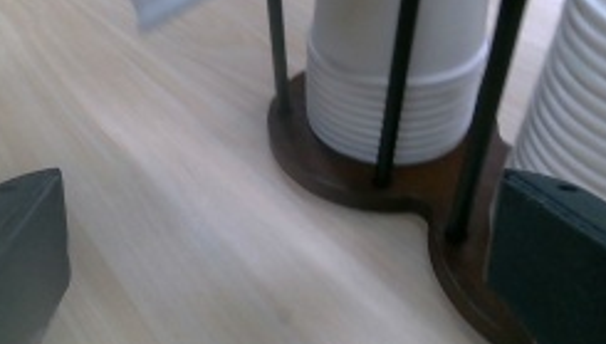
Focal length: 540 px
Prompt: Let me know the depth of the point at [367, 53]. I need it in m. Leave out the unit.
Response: 0.209

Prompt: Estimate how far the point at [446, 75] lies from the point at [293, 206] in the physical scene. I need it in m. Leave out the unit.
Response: 0.083

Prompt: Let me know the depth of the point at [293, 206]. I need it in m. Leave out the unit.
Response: 0.240

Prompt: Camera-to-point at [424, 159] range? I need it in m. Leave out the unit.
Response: 0.240

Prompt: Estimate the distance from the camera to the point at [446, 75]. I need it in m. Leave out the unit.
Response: 0.214

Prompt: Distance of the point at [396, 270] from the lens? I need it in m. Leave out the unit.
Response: 0.216

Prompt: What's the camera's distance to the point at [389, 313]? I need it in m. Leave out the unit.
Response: 0.203

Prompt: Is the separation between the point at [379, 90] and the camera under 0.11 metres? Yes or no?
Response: No

